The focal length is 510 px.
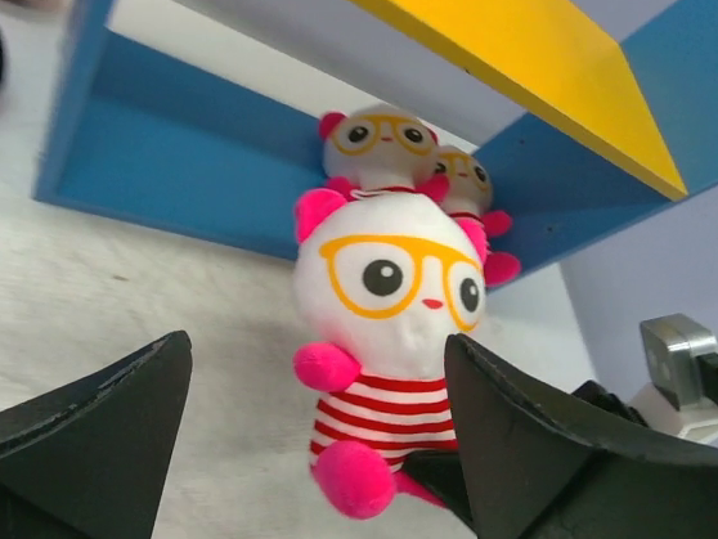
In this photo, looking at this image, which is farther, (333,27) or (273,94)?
(333,27)

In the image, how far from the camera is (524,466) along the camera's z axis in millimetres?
88

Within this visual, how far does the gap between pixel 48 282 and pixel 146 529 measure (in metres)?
0.31

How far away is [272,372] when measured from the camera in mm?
444

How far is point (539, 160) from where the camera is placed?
0.62m

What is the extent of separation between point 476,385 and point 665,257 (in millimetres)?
838

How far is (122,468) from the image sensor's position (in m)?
0.10

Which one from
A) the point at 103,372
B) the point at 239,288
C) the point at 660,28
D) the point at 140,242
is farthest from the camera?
the point at 660,28

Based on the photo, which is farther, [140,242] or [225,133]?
[225,133]

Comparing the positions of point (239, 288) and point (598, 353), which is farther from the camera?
point (598, 353)

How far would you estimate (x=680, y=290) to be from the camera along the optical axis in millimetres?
793

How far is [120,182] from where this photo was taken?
0.42 meters

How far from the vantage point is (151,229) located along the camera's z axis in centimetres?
42.9

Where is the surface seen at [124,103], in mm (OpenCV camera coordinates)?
(-213, -150, 450)

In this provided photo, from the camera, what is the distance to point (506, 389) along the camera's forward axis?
10.0 centimetres

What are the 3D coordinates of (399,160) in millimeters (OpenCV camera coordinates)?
(42, -115, 539)

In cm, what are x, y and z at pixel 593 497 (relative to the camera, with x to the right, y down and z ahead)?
(3.0, 2.9, 6.5)

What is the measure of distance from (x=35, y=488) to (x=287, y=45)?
0.69 metres

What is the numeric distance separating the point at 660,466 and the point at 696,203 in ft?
2.96

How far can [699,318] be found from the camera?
30.09 inches

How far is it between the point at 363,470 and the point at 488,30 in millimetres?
282

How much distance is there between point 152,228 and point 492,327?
0.45 meters

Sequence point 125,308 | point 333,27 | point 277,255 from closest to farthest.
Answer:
point 125,308, point 277,255, point 333,27
